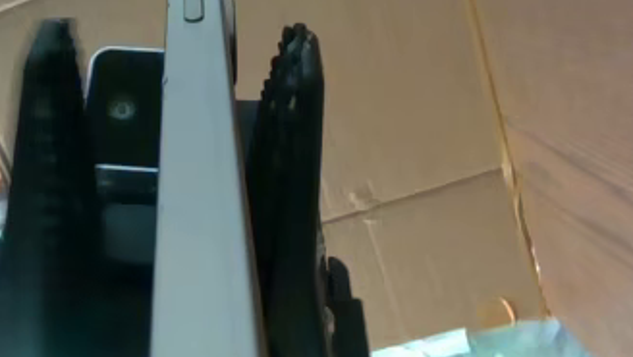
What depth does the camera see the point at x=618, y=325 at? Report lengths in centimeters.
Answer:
64.5 cm.
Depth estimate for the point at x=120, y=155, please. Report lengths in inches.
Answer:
I'd say 7.3 in.
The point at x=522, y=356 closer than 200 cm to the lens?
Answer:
Yes.
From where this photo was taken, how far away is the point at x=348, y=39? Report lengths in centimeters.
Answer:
Roughly 72.6 cm.
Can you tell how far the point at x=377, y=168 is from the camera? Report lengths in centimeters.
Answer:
The point at x=377, y=168 sits about 78.4 cm away.
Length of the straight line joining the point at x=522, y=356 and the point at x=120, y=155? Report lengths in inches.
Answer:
My estimate is 32.1 in.
